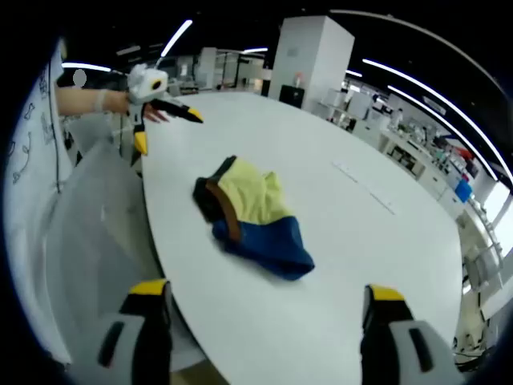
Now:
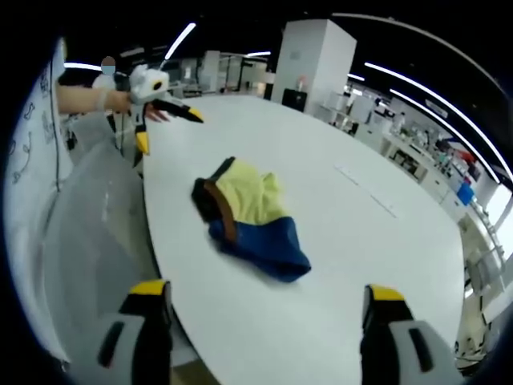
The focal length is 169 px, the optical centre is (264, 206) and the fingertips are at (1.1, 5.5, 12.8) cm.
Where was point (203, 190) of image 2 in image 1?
[205, 190]
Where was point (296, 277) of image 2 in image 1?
[300, 275]
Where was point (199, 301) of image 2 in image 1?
[204, 301]
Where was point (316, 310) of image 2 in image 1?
[319, 307]
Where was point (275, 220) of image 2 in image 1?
[278, 219]
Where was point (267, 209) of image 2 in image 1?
[270, 209]
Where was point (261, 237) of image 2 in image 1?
[264, 236]
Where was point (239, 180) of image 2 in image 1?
[241, 179]
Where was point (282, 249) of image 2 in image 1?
[286, 248]
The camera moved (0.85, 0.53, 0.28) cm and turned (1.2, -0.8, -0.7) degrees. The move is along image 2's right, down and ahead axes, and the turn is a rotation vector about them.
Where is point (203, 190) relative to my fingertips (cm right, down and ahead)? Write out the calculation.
In image 1: (205, 190)
Lens distortion: small
With the camera's turn undone = (205, 190) rotated by (-1.2, 0.8, 0.7) degrees = (208, 193)
Parallax in x = 208 - 203 = 5 px, too small to triangulate
Depth by eye ≈ 30.8 cm
Right of the camera ≈ -11.6 cm
Down from the camera ≈ -3.1 cm
Offset = (right, down, depth) - fingertips = (-11.6, -3.1, 30.8) - (1.1, 5.5, 12.8) = (-12.7, -8.6, 18.0) cm
Is that point where the fingertips would close? no
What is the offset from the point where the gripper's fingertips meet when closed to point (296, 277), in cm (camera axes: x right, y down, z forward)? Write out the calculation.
In image 1: (300, 275)
Lens distortion: small
With the camera's turn undone = (300, 275) rotated by (-1.2, 0.8, 0.7) degrees = (302, 280)
Parallax in x = 302 - 296 = 6 px, too small to triangulate
Depth by eye ≈ 22.6 cm
Right of the camera ≈ 4.7 cm
Down from the camera ≈ 10.1 cm
Offset = (right, down, depth) - fingertips = (4.7, 10.1, 22.6) - (1.1, 5.5, 12.8) = (3.6, 4.6, 9.8) cm
Is that point where the fingertips would close? no
